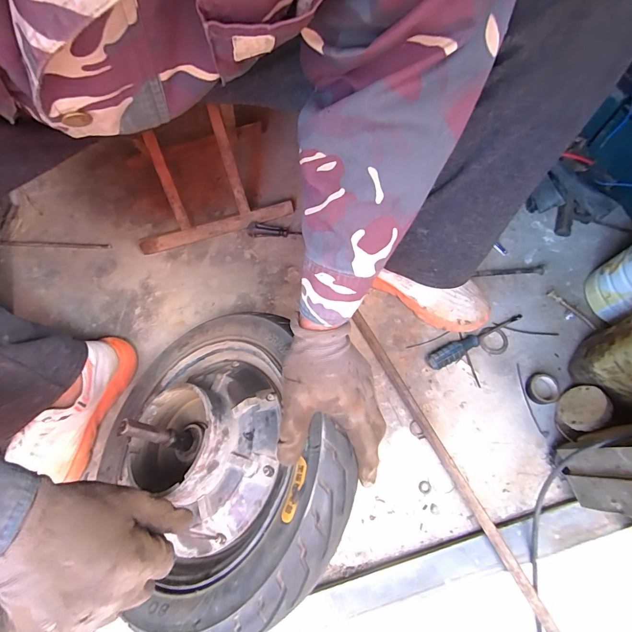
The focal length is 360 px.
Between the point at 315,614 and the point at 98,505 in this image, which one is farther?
the point at 315,614

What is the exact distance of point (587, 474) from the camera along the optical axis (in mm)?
476

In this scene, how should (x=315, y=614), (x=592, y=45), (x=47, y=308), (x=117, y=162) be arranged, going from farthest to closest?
(x=117, y=162), (x=47, y=308), (x=315, y=614), (x=592, y=45)

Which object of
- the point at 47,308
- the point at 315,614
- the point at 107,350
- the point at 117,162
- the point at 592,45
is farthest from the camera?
the point at 117,162

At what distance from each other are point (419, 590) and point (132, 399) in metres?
0.465

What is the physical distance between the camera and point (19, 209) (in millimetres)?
747

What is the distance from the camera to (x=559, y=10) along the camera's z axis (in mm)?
222

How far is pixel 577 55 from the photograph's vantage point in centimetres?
25.2

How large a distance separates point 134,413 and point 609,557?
2.291 ft

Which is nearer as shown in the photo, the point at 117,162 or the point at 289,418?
the point at 289,418

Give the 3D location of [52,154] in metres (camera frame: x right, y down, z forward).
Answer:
(-0.271, -0.166, 0.371)

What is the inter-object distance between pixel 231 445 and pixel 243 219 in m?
0.456

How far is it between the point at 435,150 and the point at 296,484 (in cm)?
31.0

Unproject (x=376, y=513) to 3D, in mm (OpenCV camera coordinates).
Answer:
(88, 290, 528)

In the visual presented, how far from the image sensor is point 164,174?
63.6 centimetres

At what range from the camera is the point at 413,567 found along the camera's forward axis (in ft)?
1.583

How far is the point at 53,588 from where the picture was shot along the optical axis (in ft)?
0.809

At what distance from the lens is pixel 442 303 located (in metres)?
0.587

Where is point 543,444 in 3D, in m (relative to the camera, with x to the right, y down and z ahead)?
(0.349, 0.198, 0.555)

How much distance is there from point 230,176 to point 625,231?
2.454ft

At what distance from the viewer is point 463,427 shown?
1.861 ft

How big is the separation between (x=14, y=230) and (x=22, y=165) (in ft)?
1.623

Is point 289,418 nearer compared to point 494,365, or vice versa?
point 289,418
